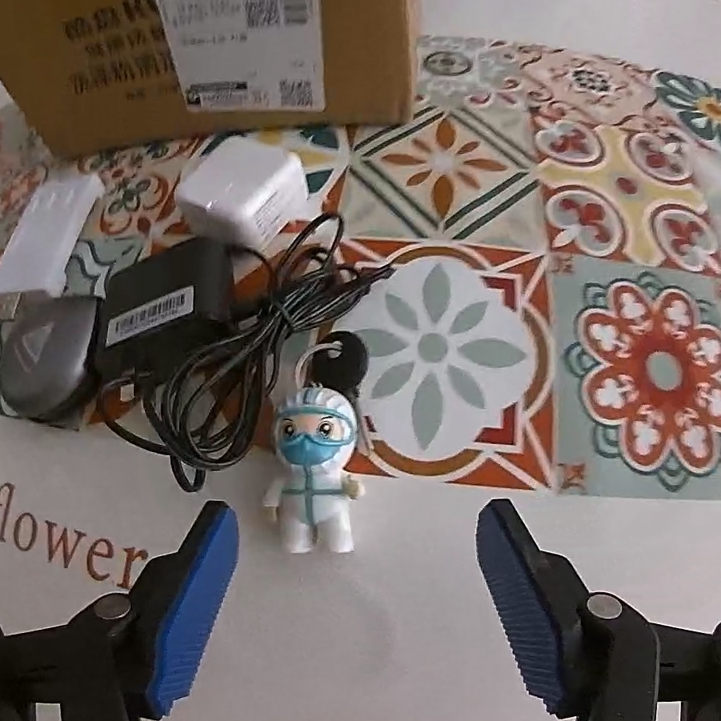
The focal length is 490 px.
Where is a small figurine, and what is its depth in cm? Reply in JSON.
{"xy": [312, 473], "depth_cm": 14.3}
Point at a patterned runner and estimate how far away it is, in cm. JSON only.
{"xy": [654, 361], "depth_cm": 16.5}
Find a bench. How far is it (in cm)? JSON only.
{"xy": [430, 713], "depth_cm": 12.8}
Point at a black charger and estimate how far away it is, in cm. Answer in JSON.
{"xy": [158, 313], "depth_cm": 16.0}
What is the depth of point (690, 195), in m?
0.20
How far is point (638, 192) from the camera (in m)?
0.20
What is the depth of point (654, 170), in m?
0.20
